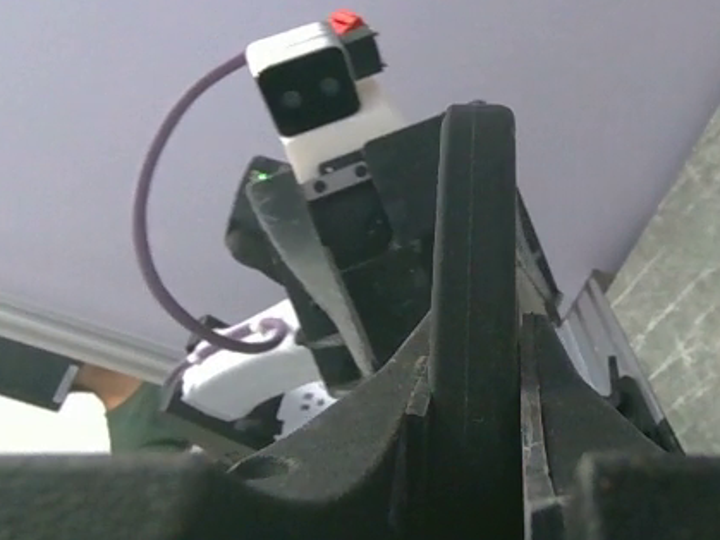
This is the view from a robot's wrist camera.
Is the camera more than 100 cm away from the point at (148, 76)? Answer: No
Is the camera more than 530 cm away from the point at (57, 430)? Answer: No
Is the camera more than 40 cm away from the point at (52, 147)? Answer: Yes
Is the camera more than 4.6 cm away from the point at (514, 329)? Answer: Yes
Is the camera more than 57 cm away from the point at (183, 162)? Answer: Yes
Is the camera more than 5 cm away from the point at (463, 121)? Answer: Yes
